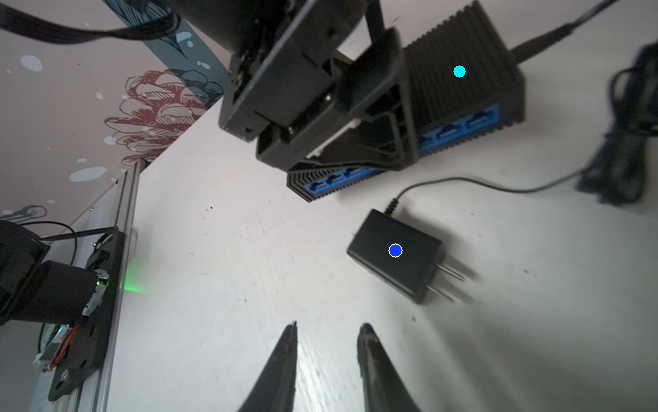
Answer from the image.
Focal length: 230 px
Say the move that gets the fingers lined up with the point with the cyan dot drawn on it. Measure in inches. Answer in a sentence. To aim the arm at the point with the cyan dot drawn on it, jog it 2.7 in right and 3.5 in up.
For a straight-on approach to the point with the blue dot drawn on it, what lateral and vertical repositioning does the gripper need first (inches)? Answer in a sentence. Depth aside, aligning with the point with the blue dot drawn on it needs a move of 1.6 in right and 0.1 in up.
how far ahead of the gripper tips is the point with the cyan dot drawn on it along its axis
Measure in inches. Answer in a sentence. The remaining forward travel before the fingers are even with the point with the cyan dot drawn on it is 2.8 in.
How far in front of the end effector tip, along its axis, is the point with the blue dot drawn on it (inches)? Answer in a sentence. Projected onto the approach axis, the distance from the fingertips to the point with the blue dot drawn on it comes to 1.9 in.
